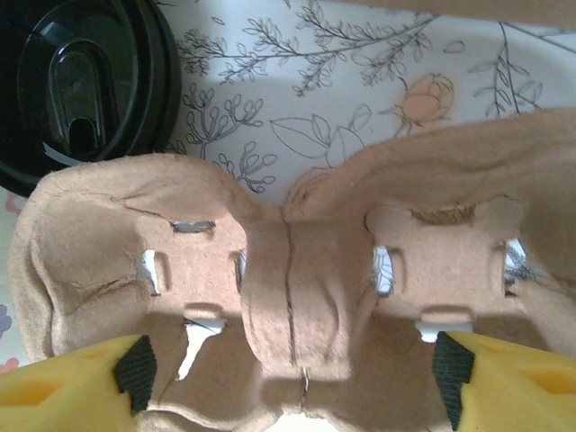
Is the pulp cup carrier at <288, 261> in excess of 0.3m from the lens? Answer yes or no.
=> no
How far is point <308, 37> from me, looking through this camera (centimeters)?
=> about 13.4cm
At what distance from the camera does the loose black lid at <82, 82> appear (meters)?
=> about 0.138m
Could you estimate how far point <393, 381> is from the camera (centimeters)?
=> about 12.6cm
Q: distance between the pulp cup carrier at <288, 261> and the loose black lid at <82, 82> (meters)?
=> about 0.110m
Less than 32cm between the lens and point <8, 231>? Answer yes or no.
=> yes
